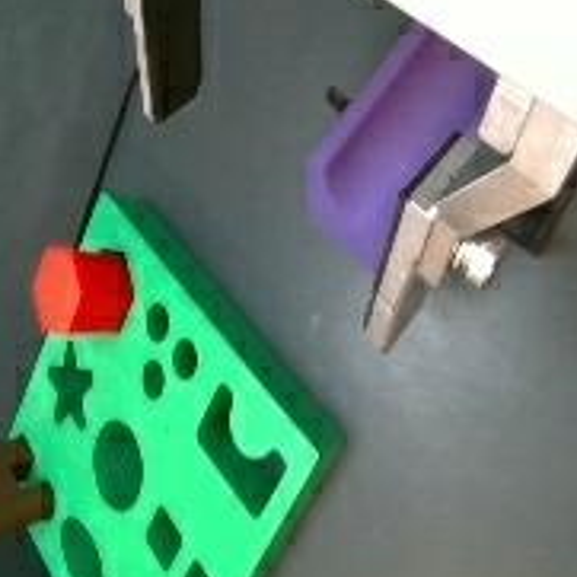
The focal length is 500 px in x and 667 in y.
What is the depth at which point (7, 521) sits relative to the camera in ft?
1.203

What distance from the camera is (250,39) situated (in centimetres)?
38.7

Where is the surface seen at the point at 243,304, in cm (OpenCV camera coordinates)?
(-3.5, 0.9, 38.5)

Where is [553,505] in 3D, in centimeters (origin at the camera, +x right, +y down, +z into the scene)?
(14.9, 9.2, 29.6)

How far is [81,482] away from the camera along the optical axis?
0.391 metres

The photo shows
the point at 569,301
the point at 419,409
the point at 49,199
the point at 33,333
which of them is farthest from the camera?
the point at 33,333

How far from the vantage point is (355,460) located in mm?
346

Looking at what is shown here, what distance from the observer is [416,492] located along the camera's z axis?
0.328 m

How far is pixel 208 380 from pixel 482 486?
0.178 m

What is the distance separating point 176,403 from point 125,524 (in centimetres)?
8.8

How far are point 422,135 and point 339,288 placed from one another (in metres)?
0.119

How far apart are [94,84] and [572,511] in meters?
0.418

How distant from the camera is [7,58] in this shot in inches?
15.52

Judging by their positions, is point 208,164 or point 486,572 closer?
point 486,572

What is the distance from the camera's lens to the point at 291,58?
1.219 feet

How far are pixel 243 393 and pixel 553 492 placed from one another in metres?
0.184

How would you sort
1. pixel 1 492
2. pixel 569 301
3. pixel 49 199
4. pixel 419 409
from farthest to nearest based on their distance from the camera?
pixel 49 199
pixel 1 492
pixel 419 409
pixel 569 301

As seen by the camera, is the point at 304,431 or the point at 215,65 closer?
the point at 304,431

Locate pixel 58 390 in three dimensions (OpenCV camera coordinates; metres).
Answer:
(-0.196, 0.066, 0.408)

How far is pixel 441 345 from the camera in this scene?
32.4cm

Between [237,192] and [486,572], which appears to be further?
[237,192]

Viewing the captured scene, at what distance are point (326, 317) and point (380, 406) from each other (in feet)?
0.191

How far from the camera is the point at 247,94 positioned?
1.271 feet
